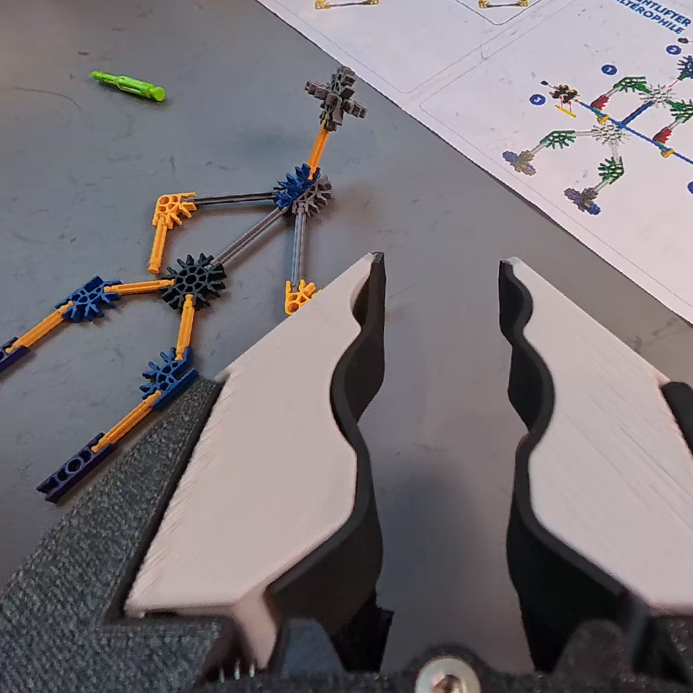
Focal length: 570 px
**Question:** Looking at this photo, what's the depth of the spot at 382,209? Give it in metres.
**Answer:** 0.222 m

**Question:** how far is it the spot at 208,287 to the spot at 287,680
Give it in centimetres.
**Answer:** 17.3 cm

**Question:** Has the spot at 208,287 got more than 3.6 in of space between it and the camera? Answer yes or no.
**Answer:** yes

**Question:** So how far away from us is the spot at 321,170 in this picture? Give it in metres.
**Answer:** 0.237 m

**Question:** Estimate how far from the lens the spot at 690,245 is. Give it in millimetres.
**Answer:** 189 mm

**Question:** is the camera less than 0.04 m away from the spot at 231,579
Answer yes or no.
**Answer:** no

